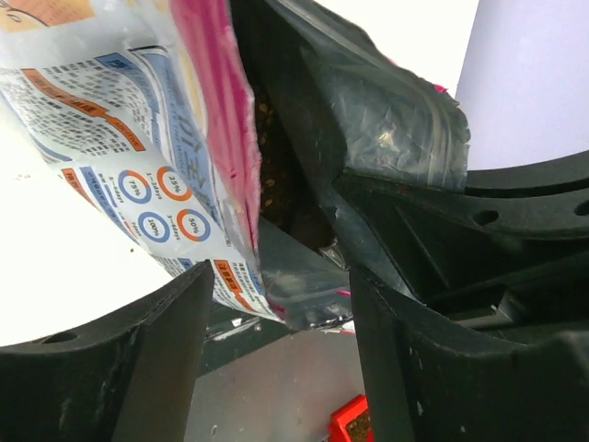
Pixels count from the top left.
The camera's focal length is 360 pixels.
> Checking: how far is pixel [409, 182] from my camera right now? [mm]
roughly 160 mm
> What's the distance from my viewpoint to pixel [424, 168]? [mm]
roughly 155 mm
> Pixel [503, 133] or pixel [352, 244], which one's closer?
pixel [352, 244]
> Please estimate how far pixel [424, 168] lies from pixel [459, 169]. [mm]
roughly 14 mm
